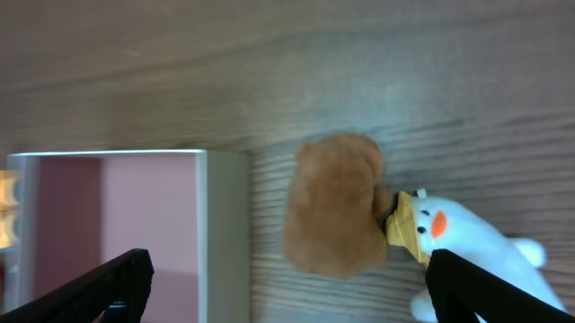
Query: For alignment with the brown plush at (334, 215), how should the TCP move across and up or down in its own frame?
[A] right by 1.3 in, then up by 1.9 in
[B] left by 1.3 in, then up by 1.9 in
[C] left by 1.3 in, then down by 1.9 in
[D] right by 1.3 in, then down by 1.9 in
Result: [D] right by 1.3 in, then down by 1.9 in
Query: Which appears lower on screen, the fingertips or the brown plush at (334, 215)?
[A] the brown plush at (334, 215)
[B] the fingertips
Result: [B] the fingertips
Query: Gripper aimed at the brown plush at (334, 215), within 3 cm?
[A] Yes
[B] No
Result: [B] No
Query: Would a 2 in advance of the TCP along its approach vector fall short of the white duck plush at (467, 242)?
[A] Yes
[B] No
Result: [A] Yes
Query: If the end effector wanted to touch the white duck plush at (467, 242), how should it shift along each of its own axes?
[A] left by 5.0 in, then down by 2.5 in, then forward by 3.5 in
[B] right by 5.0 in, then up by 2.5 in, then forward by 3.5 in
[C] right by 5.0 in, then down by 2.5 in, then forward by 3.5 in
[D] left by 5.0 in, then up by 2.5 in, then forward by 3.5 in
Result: [C] right by 5.0 in, then down by 2.5 in, then forward by 3.5 in
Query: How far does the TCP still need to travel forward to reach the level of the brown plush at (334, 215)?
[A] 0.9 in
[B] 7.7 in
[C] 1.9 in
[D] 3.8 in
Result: [D] 3.8 in
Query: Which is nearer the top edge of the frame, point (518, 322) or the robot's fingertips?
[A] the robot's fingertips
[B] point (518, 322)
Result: [A] the robot's fingertips
